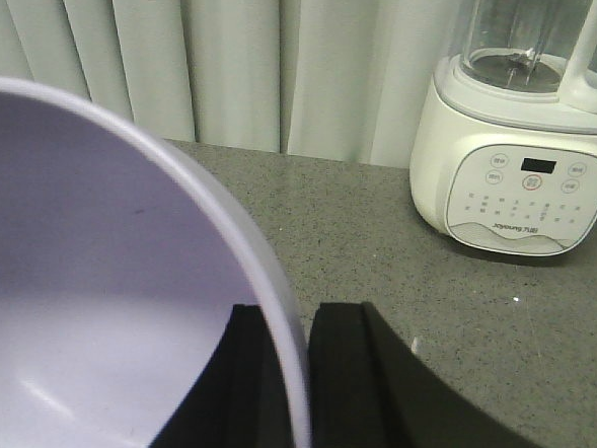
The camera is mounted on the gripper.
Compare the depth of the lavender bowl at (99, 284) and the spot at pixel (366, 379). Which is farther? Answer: The lavender bowl at (99, 284).
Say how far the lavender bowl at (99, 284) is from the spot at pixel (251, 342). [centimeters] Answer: 7.9 centimetres.
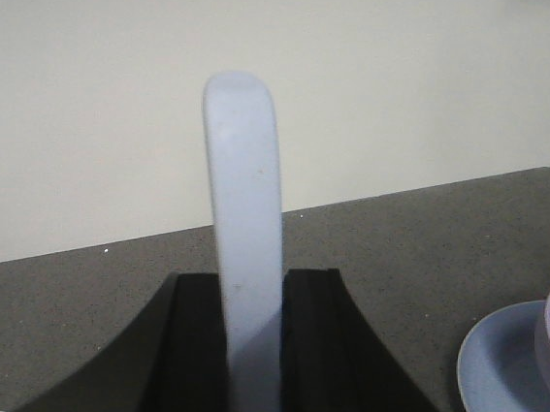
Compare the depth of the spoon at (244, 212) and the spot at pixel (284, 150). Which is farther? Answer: The spot at pixel (284, 150).
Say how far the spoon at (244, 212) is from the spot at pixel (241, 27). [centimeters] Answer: 54.8 centimetres.
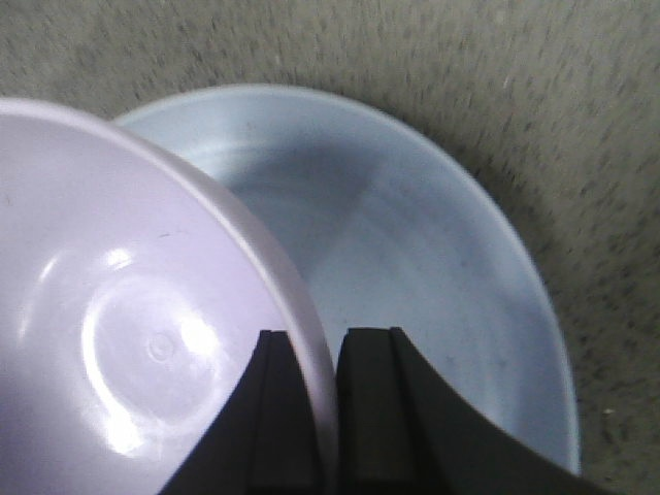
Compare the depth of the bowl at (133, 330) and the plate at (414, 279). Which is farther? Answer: The plate.
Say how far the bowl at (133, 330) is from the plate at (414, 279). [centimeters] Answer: 9.2 centimetres.
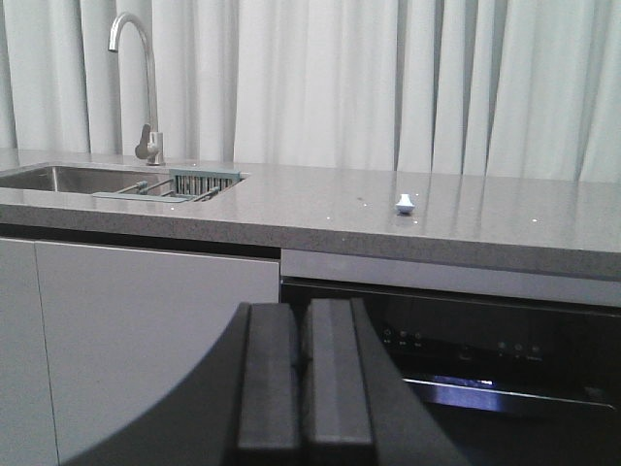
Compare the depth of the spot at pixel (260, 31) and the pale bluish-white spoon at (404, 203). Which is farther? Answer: The spot at pixel (260, 31).
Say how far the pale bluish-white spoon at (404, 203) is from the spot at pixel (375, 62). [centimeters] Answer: 58.3 centimetres.
